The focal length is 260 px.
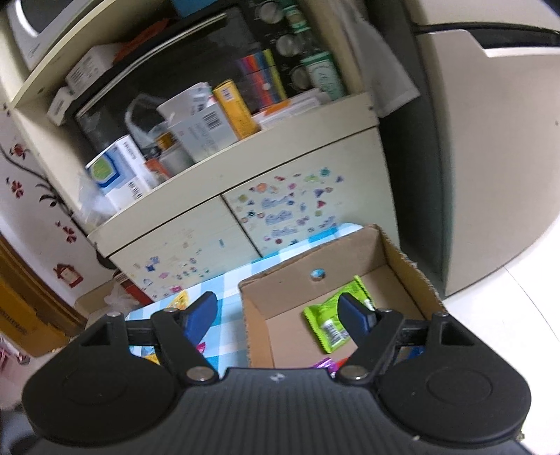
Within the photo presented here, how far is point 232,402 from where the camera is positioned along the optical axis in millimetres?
46

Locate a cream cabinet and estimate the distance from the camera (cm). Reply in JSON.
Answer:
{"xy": [308, 196], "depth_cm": 41.9}

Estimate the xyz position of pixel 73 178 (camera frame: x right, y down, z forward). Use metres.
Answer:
(-0.395, -0.112, 0.383)

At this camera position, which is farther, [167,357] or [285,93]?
[285,93]

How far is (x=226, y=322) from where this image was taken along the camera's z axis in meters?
0.394

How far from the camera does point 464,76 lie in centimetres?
22.0

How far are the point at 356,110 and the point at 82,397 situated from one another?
1.346ft

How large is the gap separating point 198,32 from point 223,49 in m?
0.057

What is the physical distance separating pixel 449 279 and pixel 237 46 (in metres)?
0.605

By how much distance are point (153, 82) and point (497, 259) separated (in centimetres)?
82.5

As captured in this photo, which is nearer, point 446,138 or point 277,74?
point 446,138

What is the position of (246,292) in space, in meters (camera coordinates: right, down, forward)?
(-0.038, 0.071, 0.324)

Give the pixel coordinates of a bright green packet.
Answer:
(334, 324)

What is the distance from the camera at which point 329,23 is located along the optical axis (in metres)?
0.278

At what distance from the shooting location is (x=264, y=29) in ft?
1.066

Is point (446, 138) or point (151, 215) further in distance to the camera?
point (151, 215)

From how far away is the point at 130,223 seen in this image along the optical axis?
40.1cm

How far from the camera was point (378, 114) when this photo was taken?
370mm

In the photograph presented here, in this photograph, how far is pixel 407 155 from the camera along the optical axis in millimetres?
455
